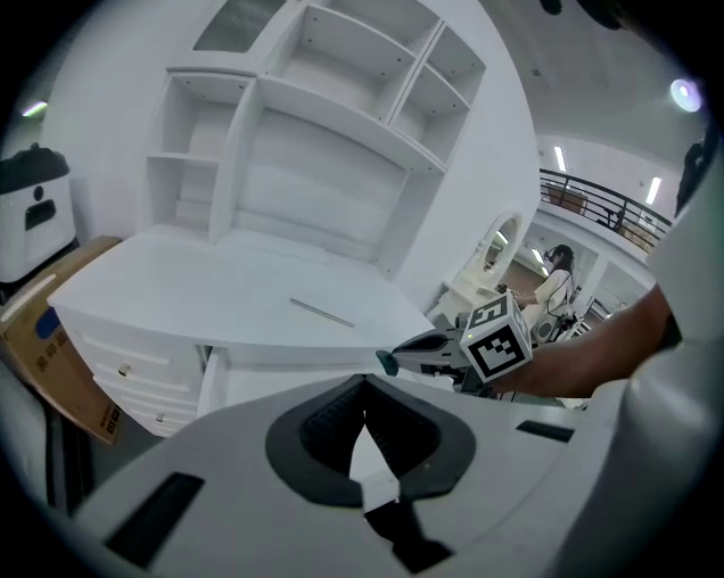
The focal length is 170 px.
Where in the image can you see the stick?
(319, 312)

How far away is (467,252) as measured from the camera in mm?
1220

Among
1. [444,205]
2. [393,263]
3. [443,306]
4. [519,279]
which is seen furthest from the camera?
[519,279]

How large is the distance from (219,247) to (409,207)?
75.2 centimetres

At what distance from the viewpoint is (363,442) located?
10.85 inches

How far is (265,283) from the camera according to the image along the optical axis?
38.2 centimetres

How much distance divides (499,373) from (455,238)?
1.153 m

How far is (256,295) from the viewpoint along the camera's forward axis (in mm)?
334

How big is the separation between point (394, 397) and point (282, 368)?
0.365 m

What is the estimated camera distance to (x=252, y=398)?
0.860 feet

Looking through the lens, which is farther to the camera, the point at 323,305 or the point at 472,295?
the point at 472,295

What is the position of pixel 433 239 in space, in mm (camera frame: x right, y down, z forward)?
(448, -313, 1017)

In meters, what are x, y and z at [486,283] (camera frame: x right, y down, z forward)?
(1.200, -0.052, 1.448)

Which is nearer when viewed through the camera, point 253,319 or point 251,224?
point 253,319

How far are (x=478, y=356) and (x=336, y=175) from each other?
2.565 ft

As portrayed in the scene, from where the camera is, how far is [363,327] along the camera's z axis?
15.46 inches

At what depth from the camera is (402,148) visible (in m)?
0.511

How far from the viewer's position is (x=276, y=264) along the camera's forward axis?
480 mm

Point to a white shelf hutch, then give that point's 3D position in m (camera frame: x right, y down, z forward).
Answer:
(318, 147), at (-0.175, -0.572, 0.568)
